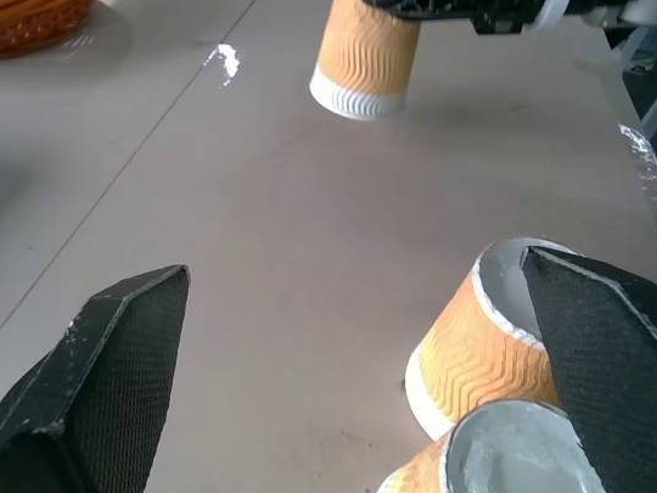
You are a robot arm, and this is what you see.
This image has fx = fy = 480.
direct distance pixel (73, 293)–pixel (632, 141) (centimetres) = 43.0
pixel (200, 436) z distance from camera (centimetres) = 21.5
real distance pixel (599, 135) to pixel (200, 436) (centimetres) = 38.1
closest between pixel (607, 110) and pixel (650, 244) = pixel (650, 244)
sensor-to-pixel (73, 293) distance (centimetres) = 26.1
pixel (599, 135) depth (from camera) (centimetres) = 39.9
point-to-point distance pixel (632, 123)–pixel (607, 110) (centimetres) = 2.3
